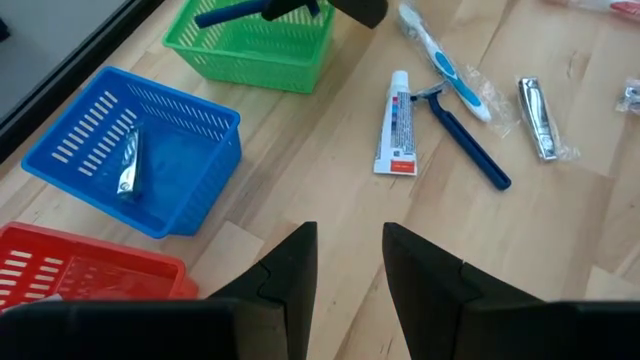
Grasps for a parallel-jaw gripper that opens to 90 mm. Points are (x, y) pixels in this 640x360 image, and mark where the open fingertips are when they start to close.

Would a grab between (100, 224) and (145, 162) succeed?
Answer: Yes

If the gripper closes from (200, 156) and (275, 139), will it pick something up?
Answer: Yes

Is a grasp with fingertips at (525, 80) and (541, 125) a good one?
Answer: No

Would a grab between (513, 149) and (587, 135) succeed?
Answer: No

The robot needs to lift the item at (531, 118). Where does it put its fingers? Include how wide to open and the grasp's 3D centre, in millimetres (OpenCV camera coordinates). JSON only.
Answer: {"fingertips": [[499, 112], [569, 101]], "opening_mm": 65, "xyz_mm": [194, -70, 295]}

